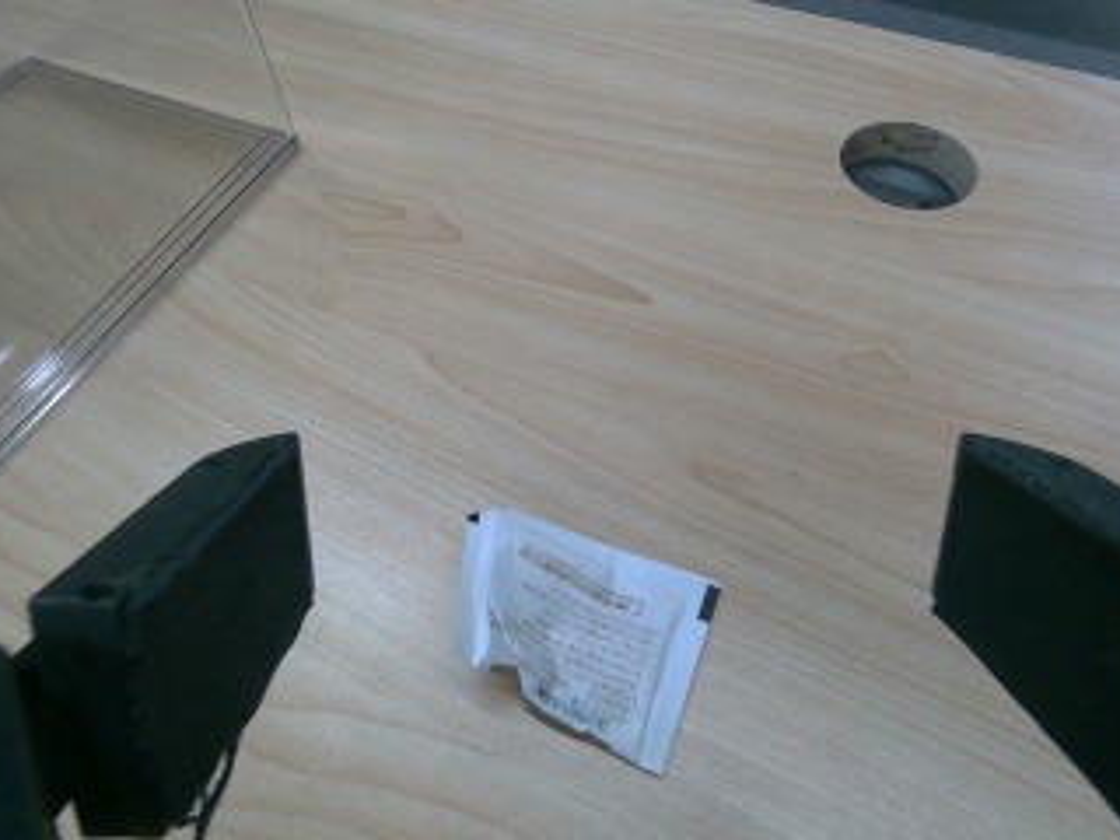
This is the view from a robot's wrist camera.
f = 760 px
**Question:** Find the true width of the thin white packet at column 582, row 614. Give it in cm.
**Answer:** ~5.9 cm

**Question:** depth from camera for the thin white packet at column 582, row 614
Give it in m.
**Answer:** ~0.193 m

